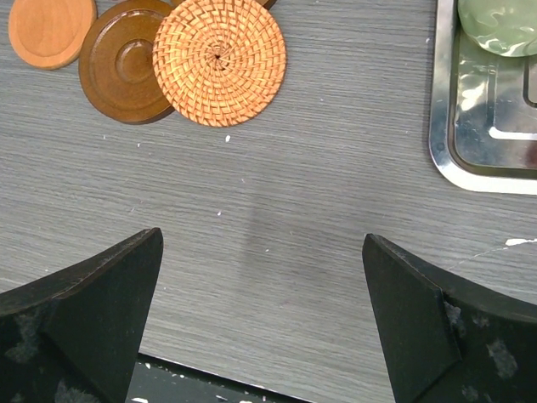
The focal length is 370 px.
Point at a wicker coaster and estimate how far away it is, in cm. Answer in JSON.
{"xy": [220, 53], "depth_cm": 29.5}
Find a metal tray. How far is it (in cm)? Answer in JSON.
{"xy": [520, 107], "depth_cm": 26.5}
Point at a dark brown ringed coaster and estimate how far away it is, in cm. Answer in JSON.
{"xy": [120, 86], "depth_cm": 31.8}
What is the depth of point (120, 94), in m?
0.317
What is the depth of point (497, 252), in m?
0.264
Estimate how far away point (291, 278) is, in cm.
29.0
